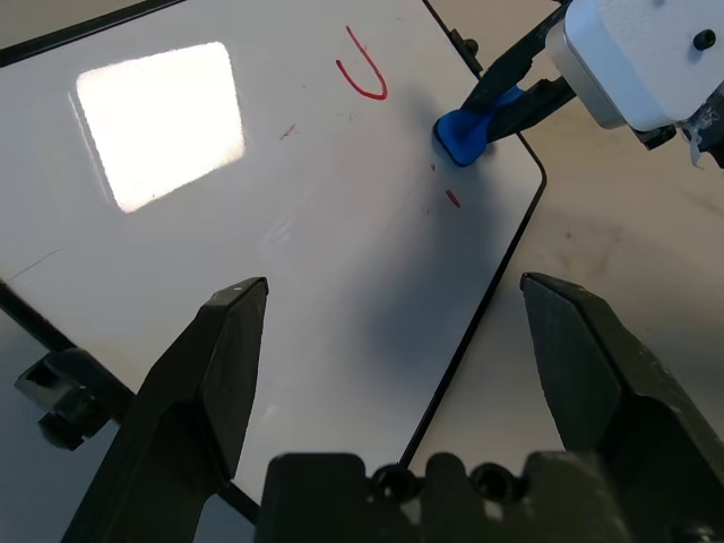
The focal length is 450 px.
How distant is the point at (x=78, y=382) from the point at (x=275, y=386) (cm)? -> About 8.6 centimetres apart.
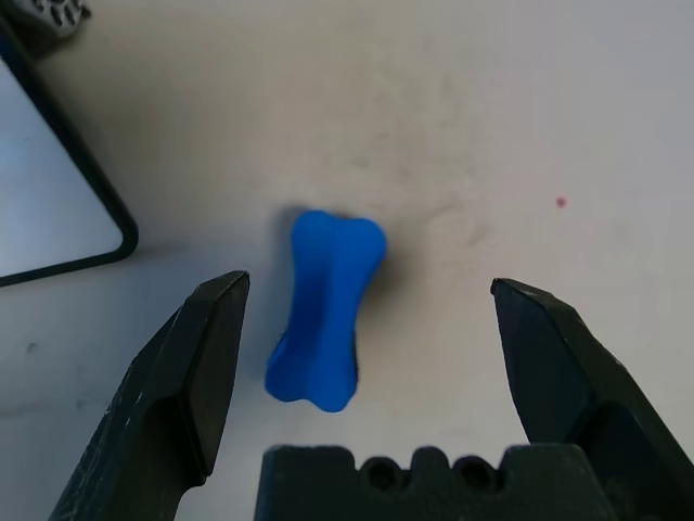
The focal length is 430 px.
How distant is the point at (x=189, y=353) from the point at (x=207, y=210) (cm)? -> About 9.7 centimetres apart.
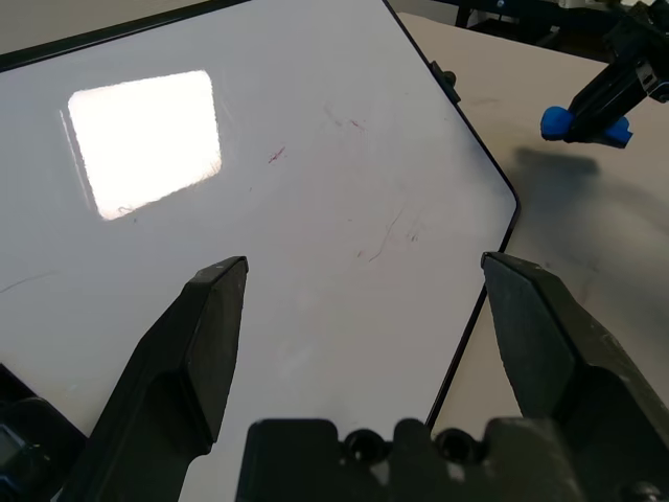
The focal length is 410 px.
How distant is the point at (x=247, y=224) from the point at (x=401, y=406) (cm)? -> About 10.9 centimetres apart.
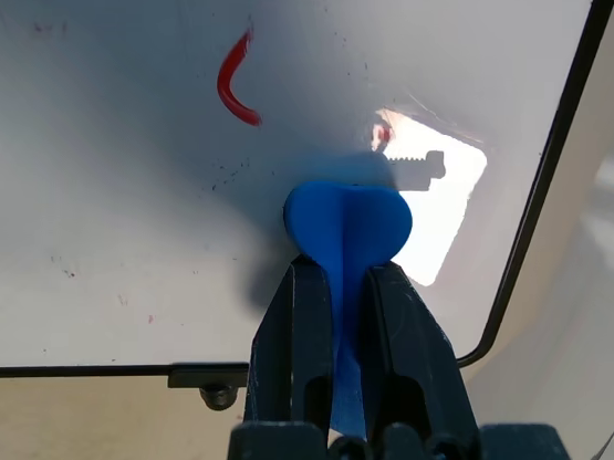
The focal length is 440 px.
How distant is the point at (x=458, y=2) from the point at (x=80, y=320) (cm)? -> About 15.3 centimetres apart.
